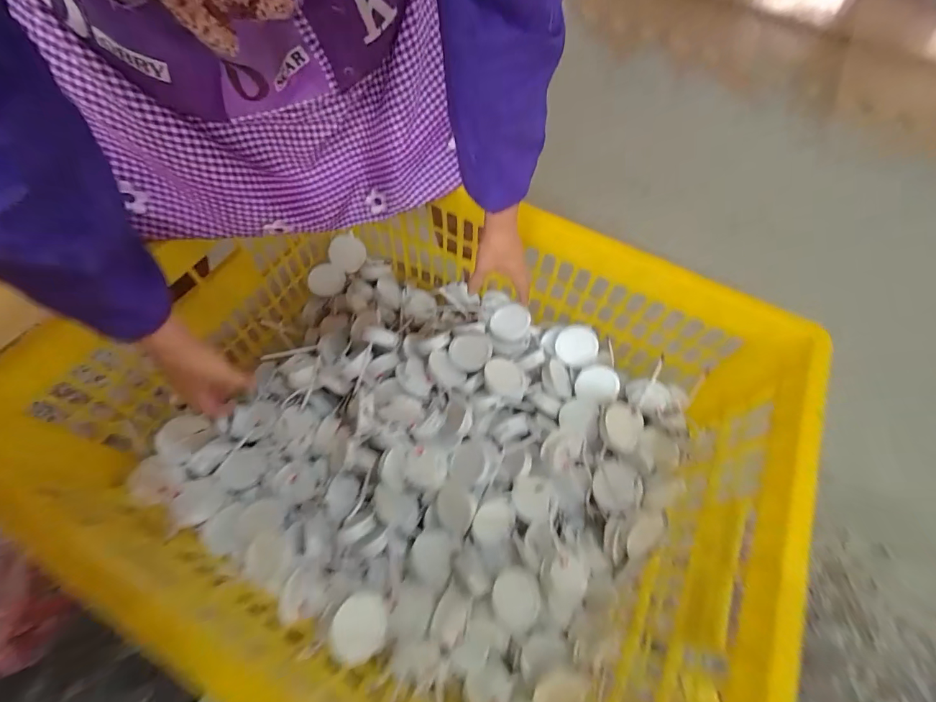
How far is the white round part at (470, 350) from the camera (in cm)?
70.9
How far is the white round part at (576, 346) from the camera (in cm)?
72.9
